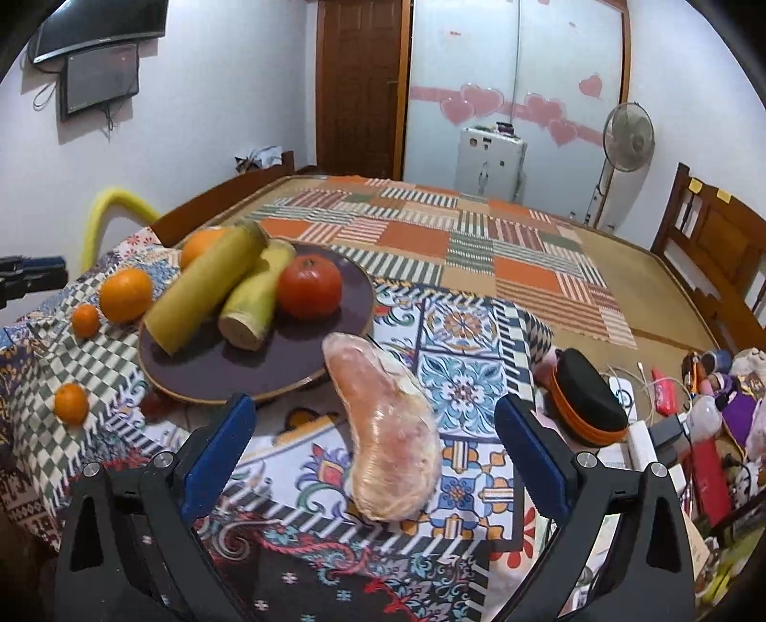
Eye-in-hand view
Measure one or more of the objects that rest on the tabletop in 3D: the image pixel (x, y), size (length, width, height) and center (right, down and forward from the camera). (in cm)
peeled pomelo segment: [396, 469], [9.6, 4.6, 3.9], [0.1, 5.9, 14.3] cm

